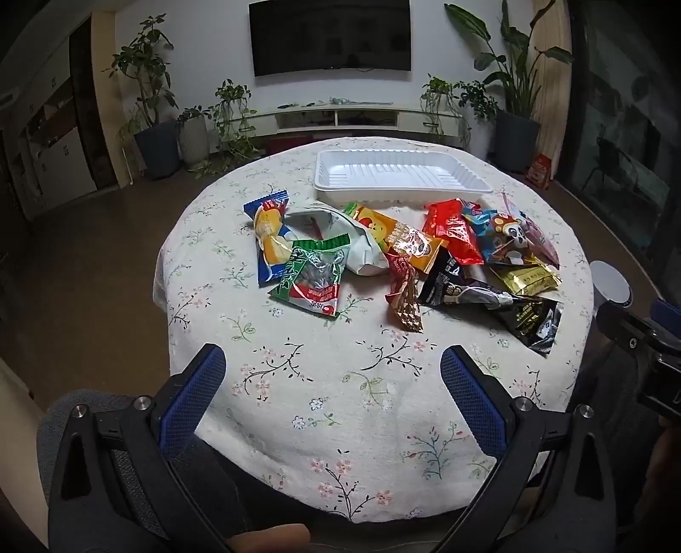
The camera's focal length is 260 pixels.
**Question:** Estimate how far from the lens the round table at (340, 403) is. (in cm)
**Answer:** 16.1

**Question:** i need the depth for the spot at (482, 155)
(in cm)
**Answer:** 208.3

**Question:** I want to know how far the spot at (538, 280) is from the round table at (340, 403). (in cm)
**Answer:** 23.3

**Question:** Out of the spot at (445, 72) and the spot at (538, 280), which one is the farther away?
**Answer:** spot at (445, 72)

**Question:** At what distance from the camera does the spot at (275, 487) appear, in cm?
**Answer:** 13.4

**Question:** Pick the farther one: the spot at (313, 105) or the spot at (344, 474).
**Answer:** spot at (313, 105)

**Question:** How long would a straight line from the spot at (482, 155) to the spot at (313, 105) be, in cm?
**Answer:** 166.1

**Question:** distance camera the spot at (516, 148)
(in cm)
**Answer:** 182.1

